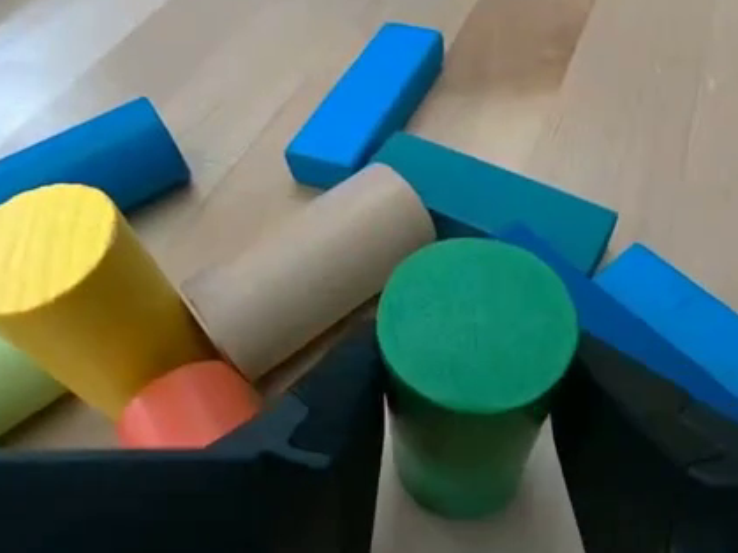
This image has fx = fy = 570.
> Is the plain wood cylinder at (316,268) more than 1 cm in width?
yes
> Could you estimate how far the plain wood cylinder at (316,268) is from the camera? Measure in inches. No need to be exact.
5 in.
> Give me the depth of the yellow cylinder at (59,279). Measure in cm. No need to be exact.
About 10 cm from the camera.
